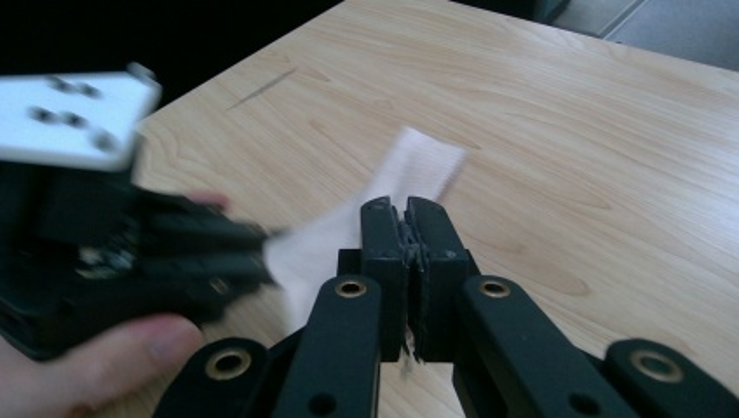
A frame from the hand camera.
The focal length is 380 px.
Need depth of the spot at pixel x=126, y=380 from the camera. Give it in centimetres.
13.7 cm
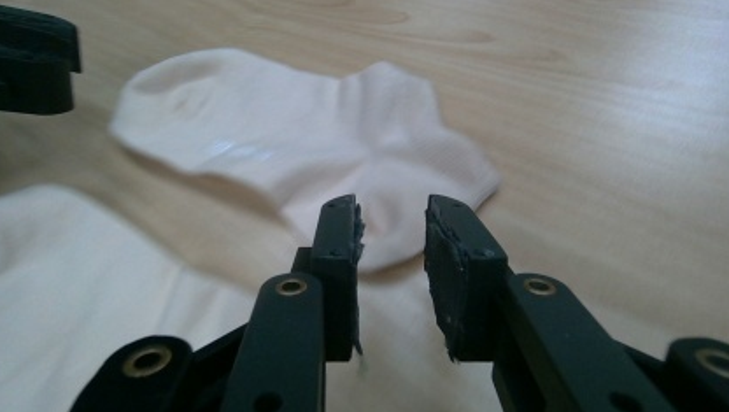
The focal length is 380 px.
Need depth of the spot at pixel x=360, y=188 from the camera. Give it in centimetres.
16.0 cm
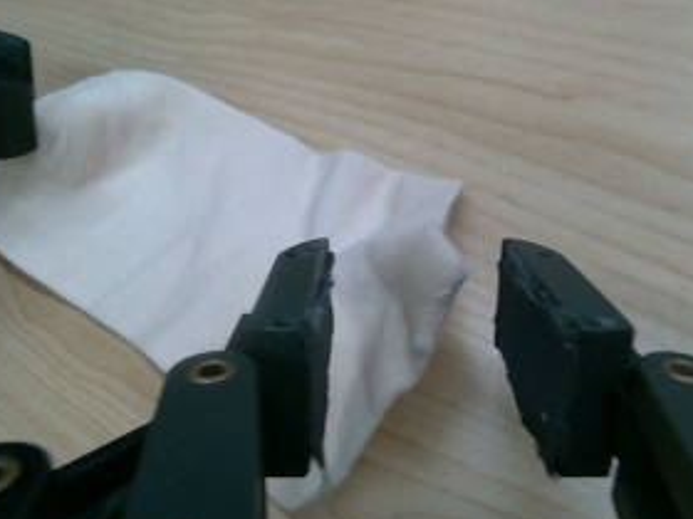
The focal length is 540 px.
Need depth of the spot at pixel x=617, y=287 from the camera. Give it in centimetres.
12.9 cm
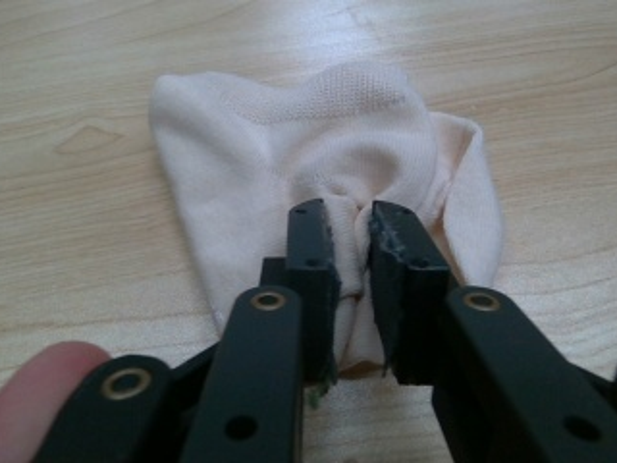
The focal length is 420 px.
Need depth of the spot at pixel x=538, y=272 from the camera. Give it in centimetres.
11.3 cm
